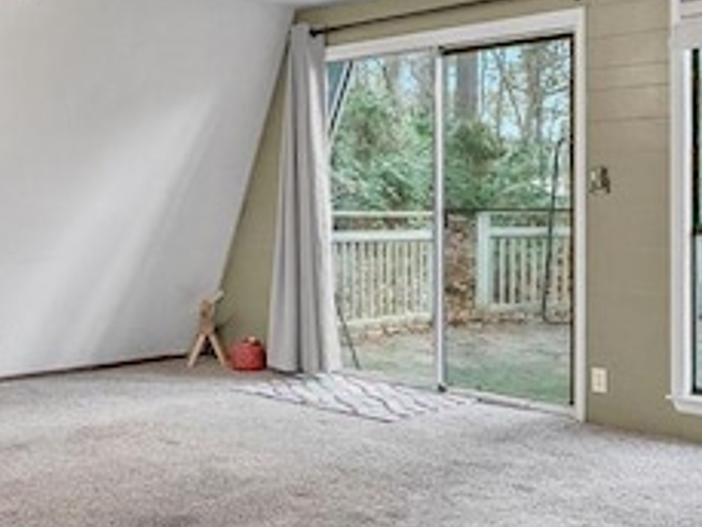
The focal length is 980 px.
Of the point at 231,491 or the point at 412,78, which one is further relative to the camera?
the point at 412,78

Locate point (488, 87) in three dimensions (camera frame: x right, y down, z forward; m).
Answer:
(0.77, -1.00, 5.73)

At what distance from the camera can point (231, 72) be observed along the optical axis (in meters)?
6.15

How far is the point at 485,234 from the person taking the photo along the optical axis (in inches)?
234

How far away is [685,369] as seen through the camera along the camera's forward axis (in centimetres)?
485

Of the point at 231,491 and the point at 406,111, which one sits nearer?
the point at 231,491

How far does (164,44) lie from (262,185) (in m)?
1.47

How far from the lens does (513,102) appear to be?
5659 millimetres

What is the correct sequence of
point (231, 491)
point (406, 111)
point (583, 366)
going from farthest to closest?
point (406, 111) → point (583, 366) → point (231, 491)

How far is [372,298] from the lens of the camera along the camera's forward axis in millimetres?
6896

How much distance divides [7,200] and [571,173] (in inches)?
124

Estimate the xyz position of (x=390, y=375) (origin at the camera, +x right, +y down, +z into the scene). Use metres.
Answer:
(0.24, 0.72, 6.26)

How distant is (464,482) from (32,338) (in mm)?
3382

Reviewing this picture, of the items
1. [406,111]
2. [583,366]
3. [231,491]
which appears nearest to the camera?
[231,491]

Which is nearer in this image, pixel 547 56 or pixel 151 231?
pixel 547 56

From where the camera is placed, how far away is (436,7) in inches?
221

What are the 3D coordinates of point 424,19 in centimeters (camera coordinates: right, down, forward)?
(40, -139, 571)

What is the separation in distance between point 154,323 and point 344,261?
1.43m

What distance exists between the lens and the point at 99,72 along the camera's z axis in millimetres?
5412

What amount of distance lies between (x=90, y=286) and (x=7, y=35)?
6.40ft

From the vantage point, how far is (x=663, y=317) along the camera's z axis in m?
4.88

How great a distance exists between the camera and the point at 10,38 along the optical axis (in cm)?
493

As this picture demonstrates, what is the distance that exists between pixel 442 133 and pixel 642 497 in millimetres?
2675
